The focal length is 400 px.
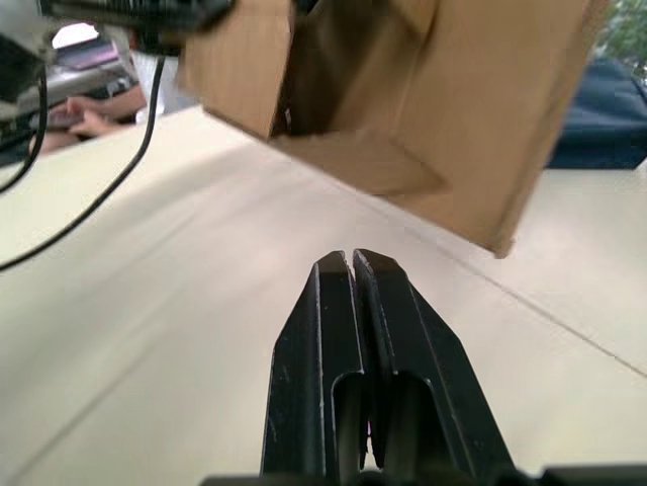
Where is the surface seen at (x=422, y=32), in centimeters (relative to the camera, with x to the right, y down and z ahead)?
(4.2, -9.0, 16.9)

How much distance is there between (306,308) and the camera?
72 millimetres

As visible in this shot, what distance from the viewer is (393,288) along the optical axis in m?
0.075

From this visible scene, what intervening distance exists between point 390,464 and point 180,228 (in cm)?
36.9

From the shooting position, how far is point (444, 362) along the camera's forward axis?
2.49 inches

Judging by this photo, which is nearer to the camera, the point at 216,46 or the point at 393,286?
the point at 393,286

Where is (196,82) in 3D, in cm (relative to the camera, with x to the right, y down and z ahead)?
(-6.5, -8.0, 19.7)

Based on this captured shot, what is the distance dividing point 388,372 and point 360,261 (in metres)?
0.031

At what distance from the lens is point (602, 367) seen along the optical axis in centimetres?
22.6

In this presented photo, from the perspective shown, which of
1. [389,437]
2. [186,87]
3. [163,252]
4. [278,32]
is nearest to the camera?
[389,437]

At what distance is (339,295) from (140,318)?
280 mm

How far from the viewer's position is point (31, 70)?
0.264 m

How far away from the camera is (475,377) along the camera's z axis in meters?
0.063

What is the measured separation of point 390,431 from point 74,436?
25.8 cm

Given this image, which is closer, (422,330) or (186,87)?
(422,330)

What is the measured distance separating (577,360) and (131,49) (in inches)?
12.11

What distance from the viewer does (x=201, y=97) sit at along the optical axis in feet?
0.638

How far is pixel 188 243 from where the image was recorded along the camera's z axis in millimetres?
374

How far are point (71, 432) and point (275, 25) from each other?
261mm

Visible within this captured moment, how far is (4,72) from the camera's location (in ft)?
0.830

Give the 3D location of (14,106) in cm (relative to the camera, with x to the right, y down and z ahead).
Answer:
(-21.6, -9.4, 27.1)

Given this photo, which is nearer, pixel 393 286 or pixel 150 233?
pixel 393 286

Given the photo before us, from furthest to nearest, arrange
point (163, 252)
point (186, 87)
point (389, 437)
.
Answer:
point (163, 252) > point (186, 87) > point (389, 437)
